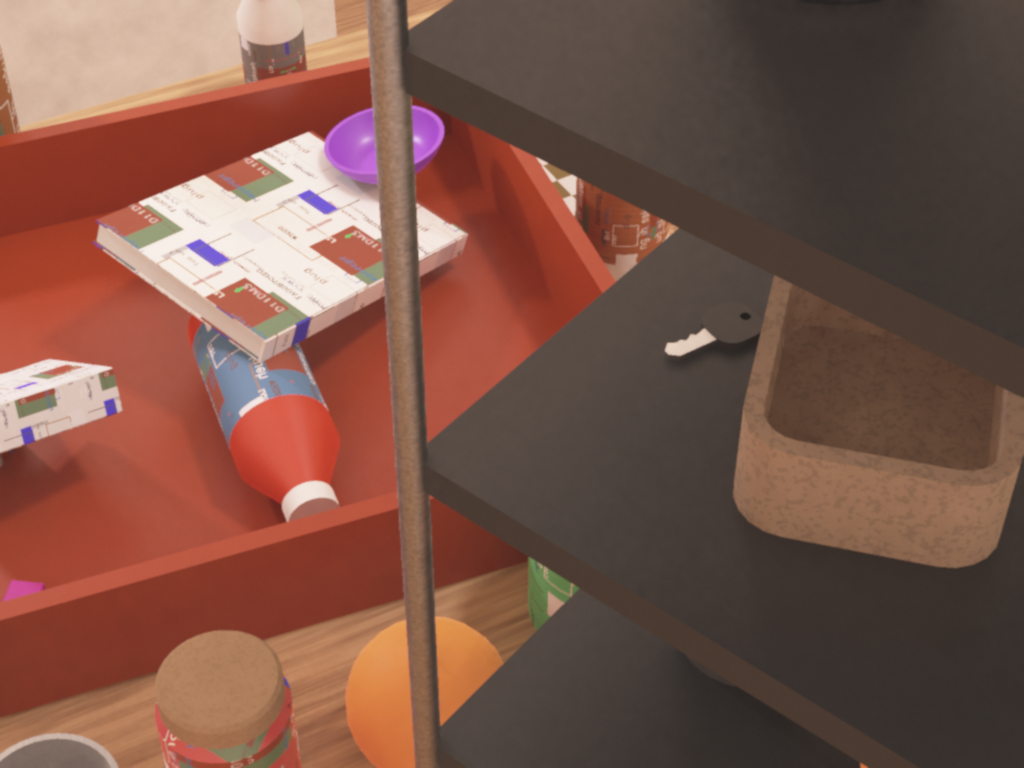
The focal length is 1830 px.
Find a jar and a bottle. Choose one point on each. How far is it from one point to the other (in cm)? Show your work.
Jar: pixel (225, 705), depth ≈ 78.2 cm
Bottle: pixel (271, 421), depth ≈ 102.2 cm
Difference across the image ≈ 11.7 cm
Depth difference = 102.2 - 78.2 = 24.0 cm
Straight-line distance = sqrt(difference across the image^2 + depth difference^2) = sqrt(11.7^2 + 24.0^2) = 26.7 cm
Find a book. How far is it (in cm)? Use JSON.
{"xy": [268, 245], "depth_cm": 111.5}
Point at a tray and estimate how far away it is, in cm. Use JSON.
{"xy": [874, 411], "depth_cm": 62.9}
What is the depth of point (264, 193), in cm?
115.8
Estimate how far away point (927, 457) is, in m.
0.613
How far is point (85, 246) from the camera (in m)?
1.222
